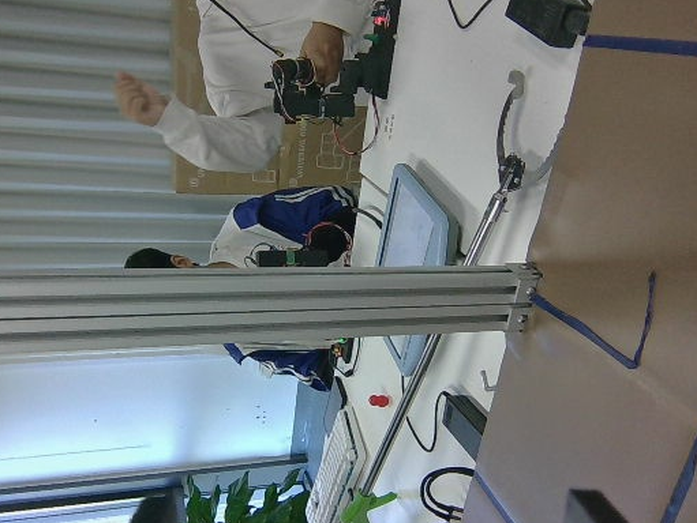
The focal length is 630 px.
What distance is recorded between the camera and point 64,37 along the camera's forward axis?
116.78 inches

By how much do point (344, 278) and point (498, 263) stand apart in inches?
13.28

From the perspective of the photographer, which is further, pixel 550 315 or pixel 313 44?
pixel 313 44

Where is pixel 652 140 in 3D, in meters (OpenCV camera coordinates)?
(0.235, -0.093, 0.503)

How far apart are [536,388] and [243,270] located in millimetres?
317

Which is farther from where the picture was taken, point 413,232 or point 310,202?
point 310,202

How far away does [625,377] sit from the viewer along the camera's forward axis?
1.738 feet

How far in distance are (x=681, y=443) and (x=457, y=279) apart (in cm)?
22.3

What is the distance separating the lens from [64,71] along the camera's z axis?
3.02m

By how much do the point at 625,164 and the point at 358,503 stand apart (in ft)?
2.50

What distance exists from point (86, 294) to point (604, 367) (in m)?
0.43

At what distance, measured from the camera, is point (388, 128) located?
116.4 centimetres

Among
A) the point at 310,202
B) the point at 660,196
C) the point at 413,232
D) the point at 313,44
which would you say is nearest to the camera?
the point at 660,196

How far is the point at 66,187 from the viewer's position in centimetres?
319.7

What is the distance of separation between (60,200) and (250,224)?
2.05 metres

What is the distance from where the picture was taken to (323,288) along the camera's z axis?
553 millimetres

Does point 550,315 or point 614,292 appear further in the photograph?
point 550,315

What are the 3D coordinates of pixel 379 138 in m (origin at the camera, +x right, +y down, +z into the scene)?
(0.058, -0.231, 1.199)

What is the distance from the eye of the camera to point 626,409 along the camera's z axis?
528mm

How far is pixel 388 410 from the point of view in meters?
1.16

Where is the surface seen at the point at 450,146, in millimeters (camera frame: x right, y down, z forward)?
(150, -170, 948)

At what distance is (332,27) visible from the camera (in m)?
1.30

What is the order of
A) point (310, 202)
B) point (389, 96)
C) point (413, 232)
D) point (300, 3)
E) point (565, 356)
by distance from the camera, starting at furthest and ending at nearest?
point (310, 202), point (300, 3), point (389, 96), point (413, 232), point (565, 356)
